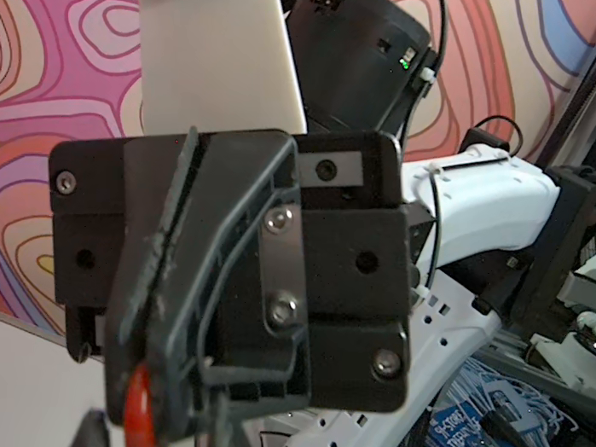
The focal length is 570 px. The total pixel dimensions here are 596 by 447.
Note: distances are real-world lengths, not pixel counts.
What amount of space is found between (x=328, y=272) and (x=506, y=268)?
1.159 feet

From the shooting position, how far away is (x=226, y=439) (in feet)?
0.295

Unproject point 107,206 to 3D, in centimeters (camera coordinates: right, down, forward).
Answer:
(-5.3, -0.4, 15.4)

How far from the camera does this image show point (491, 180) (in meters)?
0.448

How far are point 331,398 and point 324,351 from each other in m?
0.012

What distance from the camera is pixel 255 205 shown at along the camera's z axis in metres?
0.124

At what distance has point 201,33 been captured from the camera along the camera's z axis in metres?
0.159

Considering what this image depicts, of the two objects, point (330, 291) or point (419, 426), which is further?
point (419, 426)

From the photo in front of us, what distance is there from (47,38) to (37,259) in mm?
285

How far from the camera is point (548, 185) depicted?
479mm

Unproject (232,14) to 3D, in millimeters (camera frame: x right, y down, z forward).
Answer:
(-19, -56, 158)

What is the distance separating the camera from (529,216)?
470 mm

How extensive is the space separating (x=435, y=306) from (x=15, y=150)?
0.509 metres

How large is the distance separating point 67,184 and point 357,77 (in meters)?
0.131

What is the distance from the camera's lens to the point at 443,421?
0.967m

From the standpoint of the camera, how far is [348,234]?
6.44 inches

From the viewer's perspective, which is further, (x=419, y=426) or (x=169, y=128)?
(x=419, y=426)

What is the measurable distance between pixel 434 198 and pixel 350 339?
0.238 meters

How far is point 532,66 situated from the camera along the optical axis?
2.445 ft

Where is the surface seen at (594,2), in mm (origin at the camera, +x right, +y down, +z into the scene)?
(327, -244, 728)
